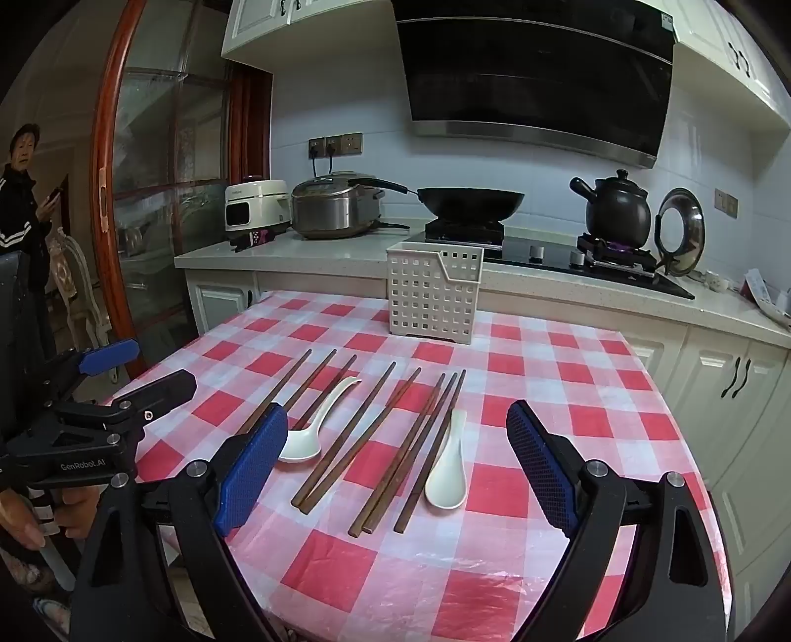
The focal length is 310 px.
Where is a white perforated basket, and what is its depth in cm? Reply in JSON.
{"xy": [432, 279], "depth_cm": 46.4}
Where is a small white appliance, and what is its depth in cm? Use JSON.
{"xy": [256, 204], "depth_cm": 96.8}
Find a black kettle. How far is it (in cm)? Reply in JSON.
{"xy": [619, 213], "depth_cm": 61.5}
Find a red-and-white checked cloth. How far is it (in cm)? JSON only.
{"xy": [465, 574], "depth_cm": 16.6}
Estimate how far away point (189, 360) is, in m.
0.429
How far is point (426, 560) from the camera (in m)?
0.179
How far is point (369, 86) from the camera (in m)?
0.966
